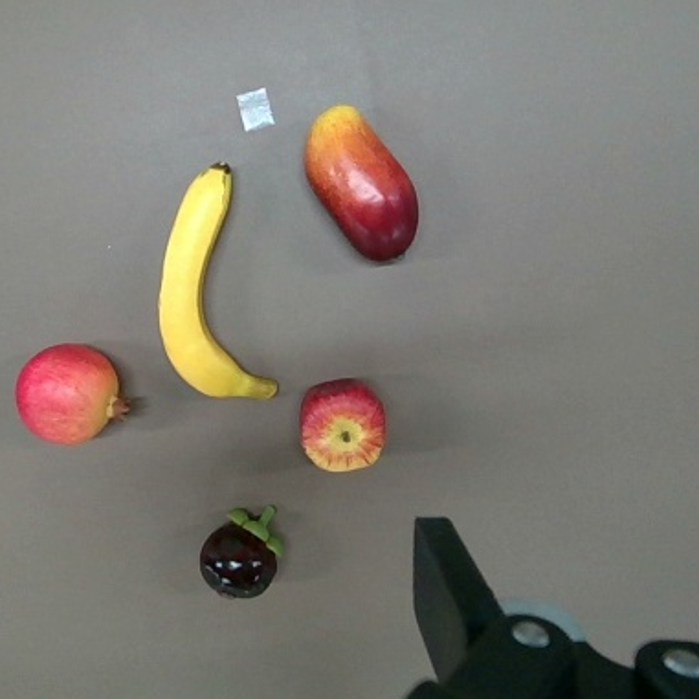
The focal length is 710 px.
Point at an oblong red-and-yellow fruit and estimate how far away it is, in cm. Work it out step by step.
Pixel: (360, 182)
Edges: (315, 120), (407, 248)
Span in pixels = √((407 - 315)² + (248 - 120)²) = 158 px
Actual span ≈ 11.6 cm
Distance = focal length × actual span / span in pixels = 710 × 11.6 / 158 = 52.1 cm
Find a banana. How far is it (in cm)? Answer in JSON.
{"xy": [197, 353], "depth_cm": 55.4}
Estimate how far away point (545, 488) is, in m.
0.57
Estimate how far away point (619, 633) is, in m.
0.58
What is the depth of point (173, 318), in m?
0.55
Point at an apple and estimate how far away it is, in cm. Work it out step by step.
Pixel: (343, 415)
Edges: (342, 378), (342, 470)
Span in pixels = 470 - 378 = 92 px
Actual span ≈ 6.7 cm
Distance = focal length × actual span / span in pixels = 710 × 6.7 / 92 = 51.7 cm
